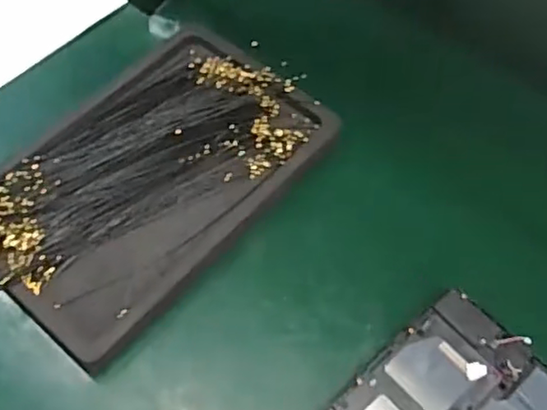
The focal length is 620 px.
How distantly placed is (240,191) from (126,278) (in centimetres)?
10.0

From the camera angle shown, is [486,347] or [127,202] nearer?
[486,347]

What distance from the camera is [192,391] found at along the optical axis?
37.7cm

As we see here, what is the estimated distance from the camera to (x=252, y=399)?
377 mm

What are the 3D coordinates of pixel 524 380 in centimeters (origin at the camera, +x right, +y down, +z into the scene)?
(14.6, 10.3, 37.2)

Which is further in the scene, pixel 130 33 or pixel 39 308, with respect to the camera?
pixel 130 33

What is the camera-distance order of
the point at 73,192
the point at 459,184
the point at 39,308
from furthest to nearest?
the point at 459,184
the point at 73,192
the point at 39,308

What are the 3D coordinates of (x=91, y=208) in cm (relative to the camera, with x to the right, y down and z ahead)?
(-12.4, 0.3, 41.7)

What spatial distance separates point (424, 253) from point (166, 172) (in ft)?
0.63

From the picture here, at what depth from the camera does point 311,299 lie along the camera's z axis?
413 mm

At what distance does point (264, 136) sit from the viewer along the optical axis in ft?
1.50

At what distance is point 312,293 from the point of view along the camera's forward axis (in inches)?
16.34

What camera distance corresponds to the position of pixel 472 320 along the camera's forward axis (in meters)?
0.39

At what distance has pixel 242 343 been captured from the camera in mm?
393

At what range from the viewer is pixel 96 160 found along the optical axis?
17.13 inches

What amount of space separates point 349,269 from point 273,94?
144 mm

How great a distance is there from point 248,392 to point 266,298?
6.2 centimetres

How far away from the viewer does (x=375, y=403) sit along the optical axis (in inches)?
14.29

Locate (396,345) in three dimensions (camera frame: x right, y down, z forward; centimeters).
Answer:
(7.4, 8.6, 38.2)

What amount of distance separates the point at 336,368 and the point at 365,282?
0.220 feet

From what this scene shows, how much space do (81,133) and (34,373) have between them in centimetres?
17.3

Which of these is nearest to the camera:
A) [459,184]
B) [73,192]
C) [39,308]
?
[39,308]

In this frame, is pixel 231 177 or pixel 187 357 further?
pixel 231 177
